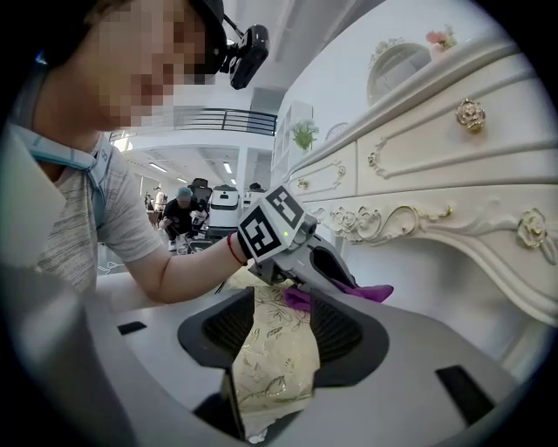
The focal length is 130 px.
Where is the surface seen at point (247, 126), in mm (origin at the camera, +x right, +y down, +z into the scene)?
(-1037, -2862, 3275)

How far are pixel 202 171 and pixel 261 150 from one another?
2.659 metres

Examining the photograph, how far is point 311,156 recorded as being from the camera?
0.363 m

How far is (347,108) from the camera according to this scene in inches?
28.23

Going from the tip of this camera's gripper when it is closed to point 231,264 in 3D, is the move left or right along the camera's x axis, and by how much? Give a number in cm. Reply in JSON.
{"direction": "left", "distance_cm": 7.8}

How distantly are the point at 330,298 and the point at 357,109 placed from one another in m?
1.061

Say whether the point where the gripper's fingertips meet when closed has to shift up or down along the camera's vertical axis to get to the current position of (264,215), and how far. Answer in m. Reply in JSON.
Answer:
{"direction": "up", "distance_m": 0.062}

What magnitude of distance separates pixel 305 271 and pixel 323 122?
4.631 ft

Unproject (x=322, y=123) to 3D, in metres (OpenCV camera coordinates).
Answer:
(0.389, -0.984, 1.081)

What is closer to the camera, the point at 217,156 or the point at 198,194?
the point at 198,194

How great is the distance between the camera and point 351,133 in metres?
0.216

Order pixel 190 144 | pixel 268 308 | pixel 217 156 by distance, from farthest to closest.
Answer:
pixel 217 156, pixel 190 144, pixel 268 308

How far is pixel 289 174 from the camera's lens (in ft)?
1.770

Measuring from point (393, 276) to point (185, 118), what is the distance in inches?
215.21

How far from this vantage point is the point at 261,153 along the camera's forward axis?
3532 millimetres

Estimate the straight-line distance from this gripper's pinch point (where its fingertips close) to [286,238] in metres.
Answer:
0.051

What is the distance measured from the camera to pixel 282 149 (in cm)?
159.5

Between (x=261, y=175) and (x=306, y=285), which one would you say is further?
(x=261, y=175)

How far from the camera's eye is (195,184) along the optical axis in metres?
2.224

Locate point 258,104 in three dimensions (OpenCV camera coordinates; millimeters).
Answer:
(-754, -3748, 3258)

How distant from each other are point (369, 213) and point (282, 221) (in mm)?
150

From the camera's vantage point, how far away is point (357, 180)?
23.0 centimetres

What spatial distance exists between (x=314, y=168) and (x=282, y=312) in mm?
372

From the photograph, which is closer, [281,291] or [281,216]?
[281,216]

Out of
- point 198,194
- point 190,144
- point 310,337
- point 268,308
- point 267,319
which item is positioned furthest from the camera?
point 190,144

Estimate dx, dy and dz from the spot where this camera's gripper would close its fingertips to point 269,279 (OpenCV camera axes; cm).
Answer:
(-1.2, 3.2, 8.3)

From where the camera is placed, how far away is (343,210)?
0.256 meters
